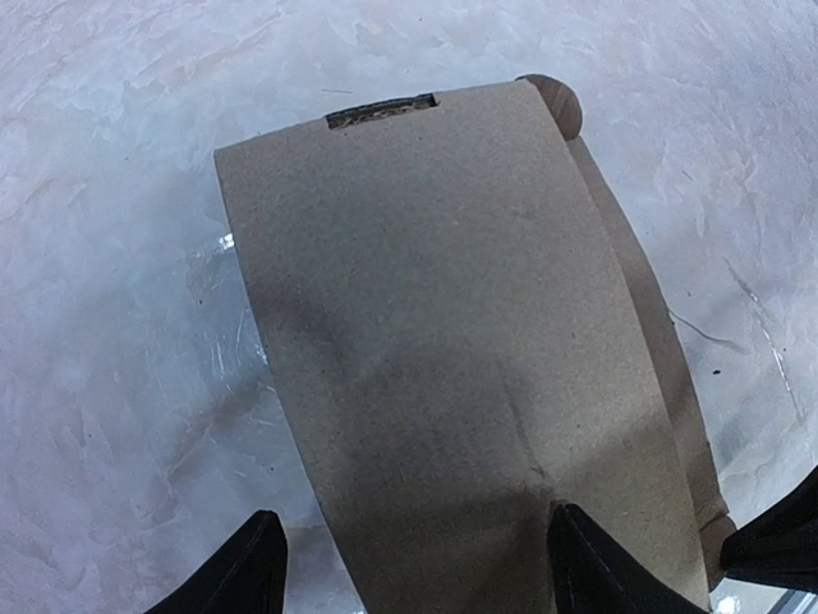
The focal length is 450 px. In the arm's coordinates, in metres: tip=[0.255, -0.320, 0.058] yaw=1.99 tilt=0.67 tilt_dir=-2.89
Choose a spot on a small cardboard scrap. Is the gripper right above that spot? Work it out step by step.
Small cardboard scrap: at (467, 383)
Spot straight below the gripper: (415, 531)
Offset right in the image: about 0.012 m
Offset up in the image: about 0.034 m
Image right, in the arm's axes = (cos(yaw), sin(yaw)) = (cos(1.99), sin(1.99)) = (-0.407, 0.913)
Image up, in the arm's axes = (-sin(yaw), cos(yaw)) = (-0.913, -0.407)
Move = offset right * image right + offset up * image up = 0.012 * (-0.407, 0.913) + 0.034 * (-0.913, -0.407) = (-0.036, -0.003) m
Target = tip + move = (0.255, -0.320) + (-0.036, -0.003) = (0.219, -0.323) m
Length of the move = sqrt((-0.036)^2 + (-0.003)^2) = 0.036 m
Lined up (within 0.02 m)? 0.036 >= 0.02, so no
